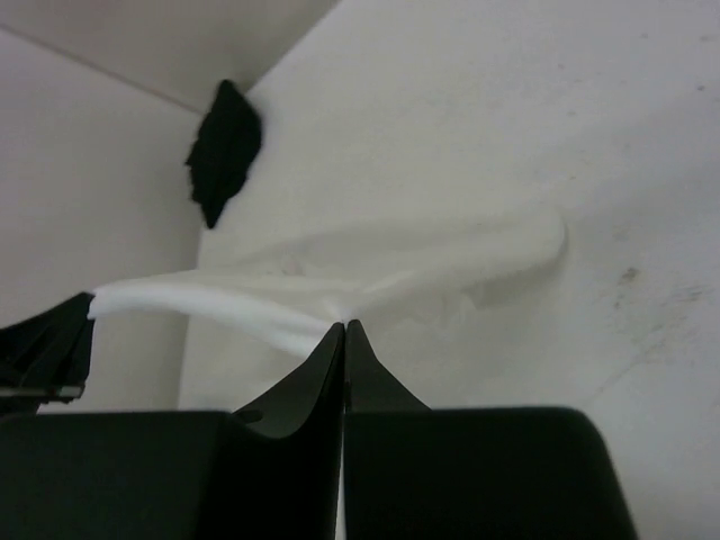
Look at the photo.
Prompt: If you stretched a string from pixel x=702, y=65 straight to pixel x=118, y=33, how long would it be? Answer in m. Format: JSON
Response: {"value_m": 0.824}

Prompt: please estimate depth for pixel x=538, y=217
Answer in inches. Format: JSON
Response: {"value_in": 12.0}

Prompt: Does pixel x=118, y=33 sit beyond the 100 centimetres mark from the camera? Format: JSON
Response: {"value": false}

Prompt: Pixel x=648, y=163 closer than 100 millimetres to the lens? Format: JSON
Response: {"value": false}

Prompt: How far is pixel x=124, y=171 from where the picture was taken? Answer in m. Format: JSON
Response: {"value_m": 0.831}

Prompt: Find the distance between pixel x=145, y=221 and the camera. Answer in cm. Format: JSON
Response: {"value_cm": 84.3}

